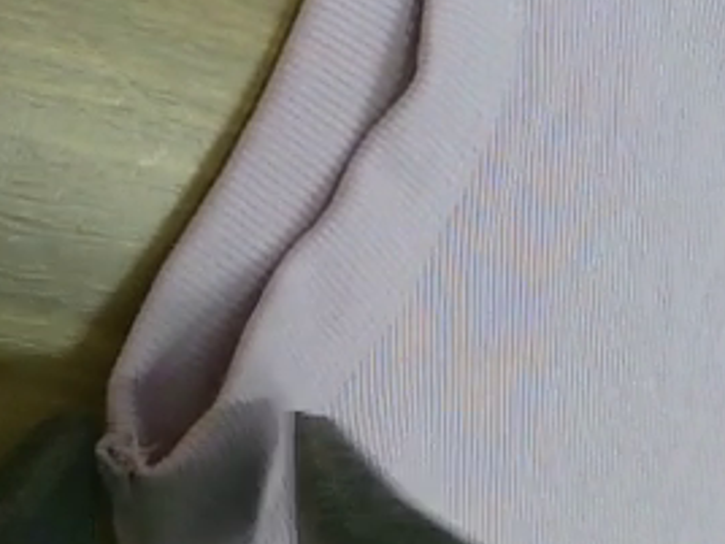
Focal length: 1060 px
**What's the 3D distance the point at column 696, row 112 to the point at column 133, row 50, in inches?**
4.8 in.

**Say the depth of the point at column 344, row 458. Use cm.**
11.9 cm.

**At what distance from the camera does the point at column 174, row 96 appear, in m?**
0.148 m.

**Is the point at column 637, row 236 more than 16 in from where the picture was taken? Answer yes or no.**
No.

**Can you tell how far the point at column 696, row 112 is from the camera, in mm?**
218 mm.

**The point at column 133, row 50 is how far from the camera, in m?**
0.143 m.

